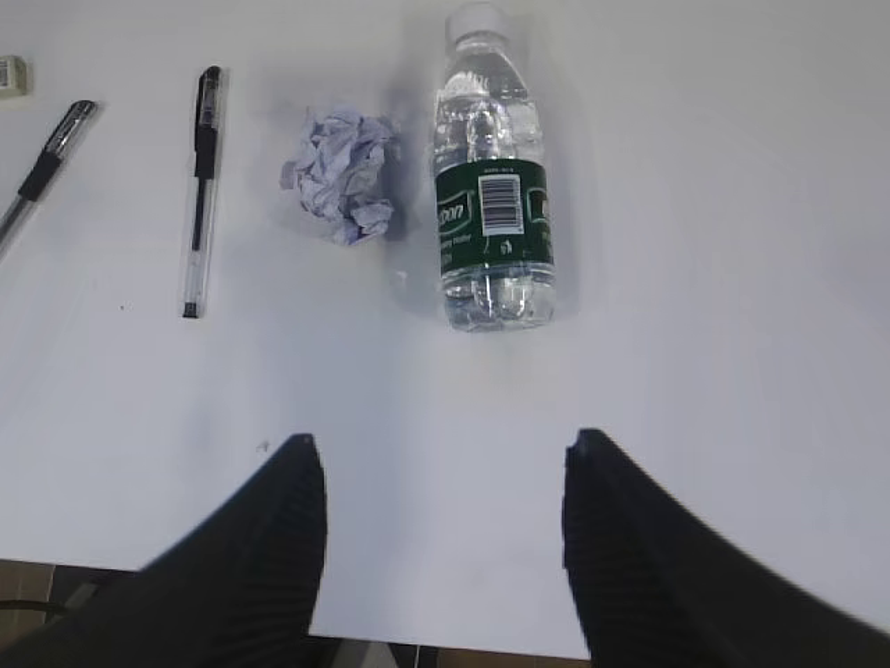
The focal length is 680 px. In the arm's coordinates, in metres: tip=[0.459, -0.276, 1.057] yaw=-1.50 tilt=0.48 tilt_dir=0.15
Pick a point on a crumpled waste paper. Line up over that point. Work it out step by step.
Crumpled waste paper: pixel (341, 176)
Where the gripper would land: (452, 374)
Error right in the picture ≈ -0.056 m
Error up in the picture ≈ 0.104 m
Picture right, in the arm's axes = (cos(yaw), sin(yaw)) = (cos(-1.50), sin(-1.50)) = (0.071, -0.997)
Picture up, in the arm's axes = (-sin(yaw), cos(yaw)) = (0.997, 0.071)
Move = error right × picture right + error up × picture up = -0.056 × (0.071, -0.997) + 0.104 × (0.997, 0.071) = (0.100, 0.063) m
Goal = tip + move = (0.459, -0.276) + (0.100, 0.063) = (0.559, -0.213) m
Length of the move = √(0.100² + 0.063²) = 0.118 m
Already lined up (within 0.02 m)? 0.118 ≥ 0.02, so no
